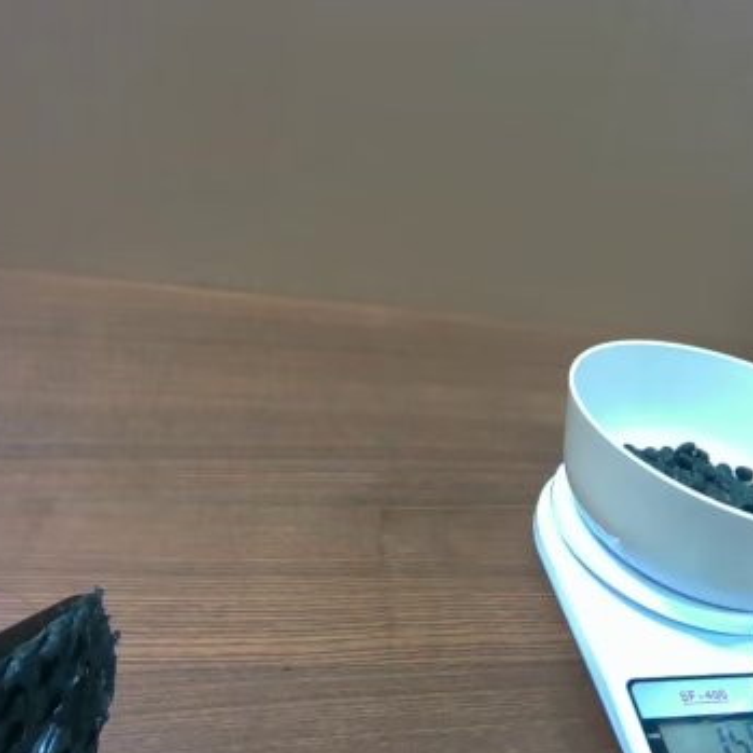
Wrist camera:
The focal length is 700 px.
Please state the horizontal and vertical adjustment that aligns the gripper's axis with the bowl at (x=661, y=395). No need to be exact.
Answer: 12 cm right / 11 cm down
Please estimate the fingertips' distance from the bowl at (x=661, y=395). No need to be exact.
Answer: 33 cm
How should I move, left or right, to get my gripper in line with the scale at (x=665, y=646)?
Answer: Right
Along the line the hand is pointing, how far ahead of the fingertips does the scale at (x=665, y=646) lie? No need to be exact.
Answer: 15 cm
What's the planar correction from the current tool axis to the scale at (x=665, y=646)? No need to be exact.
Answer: 9 cm right / 16 cm down
